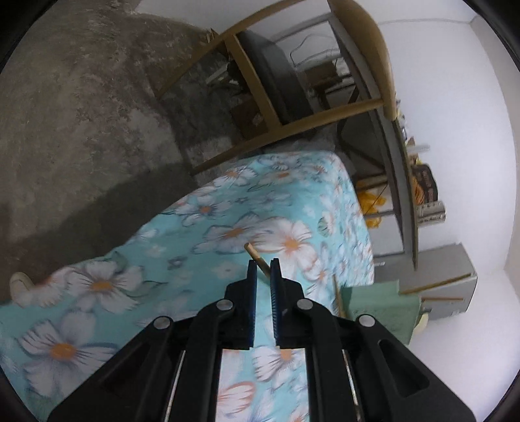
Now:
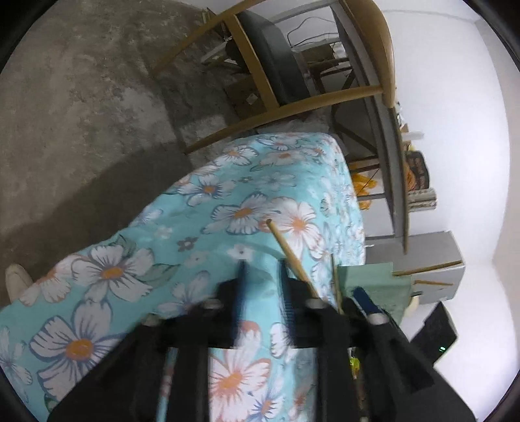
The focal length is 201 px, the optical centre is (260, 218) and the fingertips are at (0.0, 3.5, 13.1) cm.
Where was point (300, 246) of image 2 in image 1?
[292, 266]
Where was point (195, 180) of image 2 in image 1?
[193, 201]
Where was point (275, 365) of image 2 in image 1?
[260, 389]
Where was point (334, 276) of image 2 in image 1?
[337, 297]
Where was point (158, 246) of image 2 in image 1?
[149, 264]
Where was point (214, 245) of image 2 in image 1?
[202, 264]
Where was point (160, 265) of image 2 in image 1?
[149, 282]
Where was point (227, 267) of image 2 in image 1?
[213, 285]
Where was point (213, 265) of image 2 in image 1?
[199, 283]
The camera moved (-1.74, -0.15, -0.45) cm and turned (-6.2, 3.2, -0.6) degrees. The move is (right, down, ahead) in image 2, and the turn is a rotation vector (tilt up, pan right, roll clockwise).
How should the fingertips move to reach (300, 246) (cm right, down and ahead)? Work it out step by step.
In image 1: (292, 266)
Lens distortion: small
Without the rotation = (292, 266) rotated by (6.2, -3.2, 0.6) degrees = (280, 244)
Parallax in x = 280 - 300 = -20 px
Pixels from centre = 280 - 260 = 20 px
Depth = (focal length * move right - pixels from centre * move ahead) / parallax = (201 * (-1.74) - 20 * (-0.45)) / (-20) = (-349.74 - (-9)) / (-20) = -340.74 / (-20) = 17.0 cm
Right of the camera = (x - centre x) * depth / focal length = (300 - 260) * 17.0 / 201 = 3.4 cm
Down from the camera = (y - centre y) * depth / focal length = (246 - 218) * 17.0 / 201 = 2.4 cm
From the fingertips = (right, down, depth) - fingertips = (3.4, 2.4, 17.0) - (0.0, 3.5, 13.1) = (3.4, -1.1, 3.9) cm
Is that point where the fingertips would close? no
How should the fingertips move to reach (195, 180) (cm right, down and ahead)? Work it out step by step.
In image 1: (193, 201)
Lens distortion: small
Without the rotation = (193, 201) rotated by (6.2, -3.2, 0.6) degrees = (179, 177)
Parallax in x = 179 - 195 = -16 px
Pixels from centre = 179 - 260 = -81 px
Depth = (focal length * move right - pixels from centre * move ahead) / parallax = (201 * (-1.74) - (-81) * (-0.45)) / (-16) = (-349.74 - 36.45) / (-16) = -386.19 / (-16) = 24.1 cm
Right of the camera ≈ -8.2 cm
Down from the camera ≈ -4.8 cm
From the fingertips = (right, down, depth) - fingertips = (-8.2, -4.8, 24.1) - (0.0, 3.5, 13.1) = (-8.2, -8.3, 11.0) cm
Is that point where the fingertips would close? no
